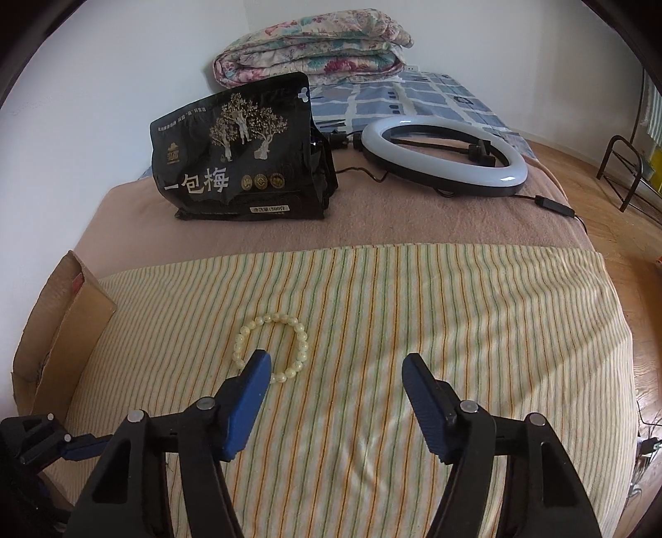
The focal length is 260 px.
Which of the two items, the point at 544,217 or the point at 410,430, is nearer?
the point at 410,430

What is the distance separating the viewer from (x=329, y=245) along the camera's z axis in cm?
24.2

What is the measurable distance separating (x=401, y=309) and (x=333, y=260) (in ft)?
0.242

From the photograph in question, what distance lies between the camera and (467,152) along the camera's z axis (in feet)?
0.998

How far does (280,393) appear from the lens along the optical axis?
166 mm

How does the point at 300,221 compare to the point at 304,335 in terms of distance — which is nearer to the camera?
the point at 304,335

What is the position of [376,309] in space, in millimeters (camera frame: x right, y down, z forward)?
(33, 17, 192)

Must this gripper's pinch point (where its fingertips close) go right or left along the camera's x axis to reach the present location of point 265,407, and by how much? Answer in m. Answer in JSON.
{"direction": "left", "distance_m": 0.048}

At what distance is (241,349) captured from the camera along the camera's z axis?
188 mm

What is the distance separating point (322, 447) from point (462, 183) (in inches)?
11.01

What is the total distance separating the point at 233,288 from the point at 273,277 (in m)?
0.040

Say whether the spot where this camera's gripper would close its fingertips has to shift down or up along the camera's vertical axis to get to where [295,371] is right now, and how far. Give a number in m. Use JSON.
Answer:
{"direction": "down", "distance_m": 0.022}

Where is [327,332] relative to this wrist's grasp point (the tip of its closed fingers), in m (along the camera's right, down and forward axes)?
(-0.005, -0.003, 0.057)

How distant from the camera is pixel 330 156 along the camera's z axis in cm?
25.0

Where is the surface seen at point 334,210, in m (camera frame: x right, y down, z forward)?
(0.002, -0.085, 0.270)

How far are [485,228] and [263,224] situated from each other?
24.3 cm

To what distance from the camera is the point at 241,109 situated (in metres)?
0.191

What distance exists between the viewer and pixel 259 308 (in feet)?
0.680

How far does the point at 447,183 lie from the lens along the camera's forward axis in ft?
0.800

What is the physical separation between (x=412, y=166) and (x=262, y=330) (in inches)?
9.04

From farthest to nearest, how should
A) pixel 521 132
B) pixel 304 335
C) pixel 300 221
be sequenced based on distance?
pixel 521 132
pixel 300 221
pixel 304 335

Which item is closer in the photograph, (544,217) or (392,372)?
(392,372)

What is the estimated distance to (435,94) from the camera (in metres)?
0.596

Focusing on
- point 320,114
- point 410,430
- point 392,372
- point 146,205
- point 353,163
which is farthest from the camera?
point 320,114

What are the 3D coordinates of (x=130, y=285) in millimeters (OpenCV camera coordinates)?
(-261, -3, 253)

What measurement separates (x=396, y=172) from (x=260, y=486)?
33.0 centimetres

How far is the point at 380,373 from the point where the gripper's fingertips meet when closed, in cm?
5.2
